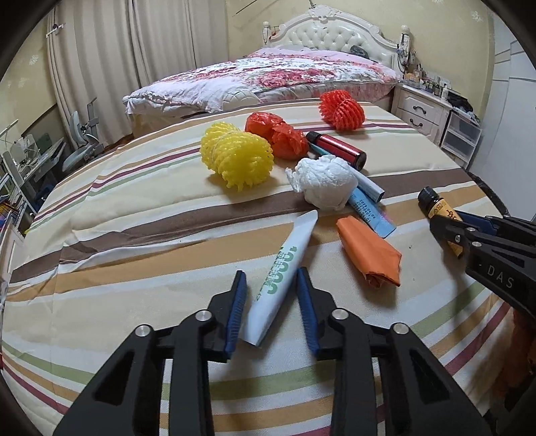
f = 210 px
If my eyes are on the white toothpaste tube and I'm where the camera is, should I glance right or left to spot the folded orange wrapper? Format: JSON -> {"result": "right"}
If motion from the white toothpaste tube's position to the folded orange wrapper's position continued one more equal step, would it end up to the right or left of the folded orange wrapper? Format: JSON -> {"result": "right"}
